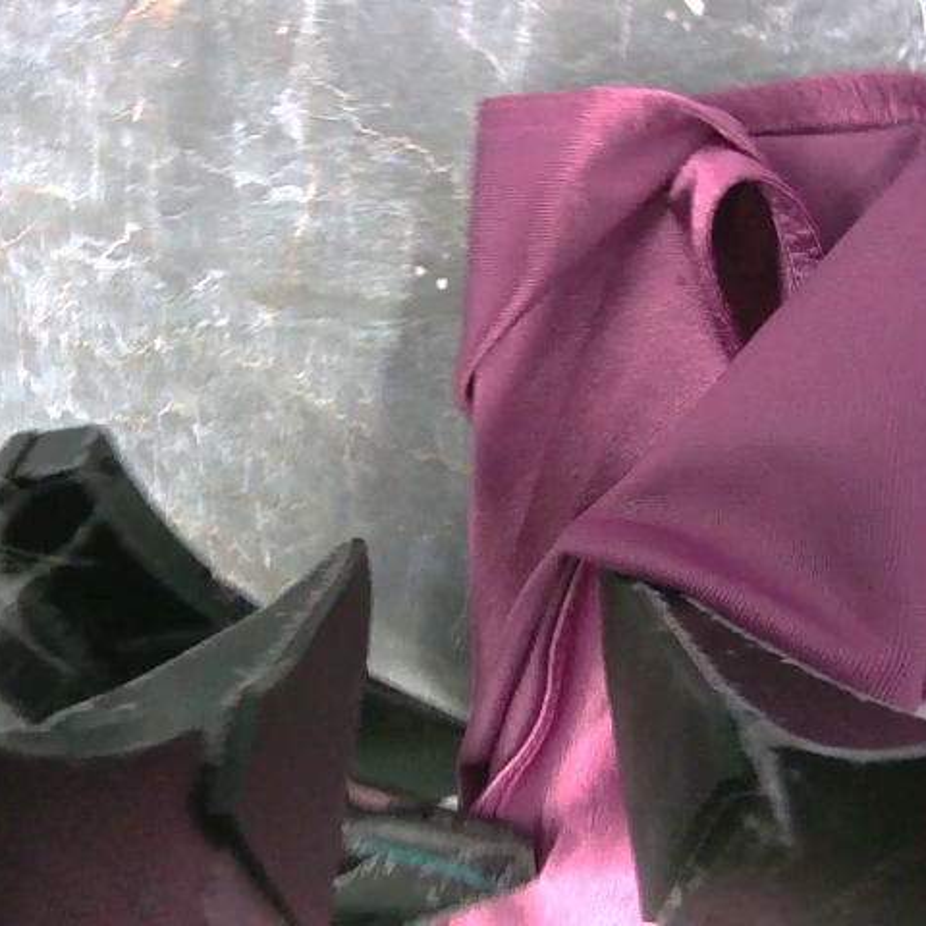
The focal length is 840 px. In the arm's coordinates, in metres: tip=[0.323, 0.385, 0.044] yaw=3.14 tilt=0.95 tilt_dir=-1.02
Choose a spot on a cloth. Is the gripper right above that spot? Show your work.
Cloth: pixel (766, 394)
Going straight down, the gripper lands at: (555, 537)
Error right in the image ~ 0.047 m
Error up in the image ~ 0.030 m
Image right, in the arm's axes = (cos(yaw), sin(yaw)) = (cos(3.14), sin(3.14)) = (-1.000, 0.002)
Image up, in the arm's axes = (-sin(yaw), cos(yaw)) = (-0.002, -1.000)
Move = error right * image right + error up * image up = 0.047 * (-1.000, 0.002) + 0.030 * (-0.002, -1.000) = (-0.047, -0.030) m
New position = tip + move = (0.323, 0.385) + (-0.047, -0.030) = (0.276, 0.355) m
Distance to move = sqrt((-0.047)**2 + (-0.030)**2) = 0.056 m
Lined up (within 0.02 m)? 0.056 >= 0.02, so no
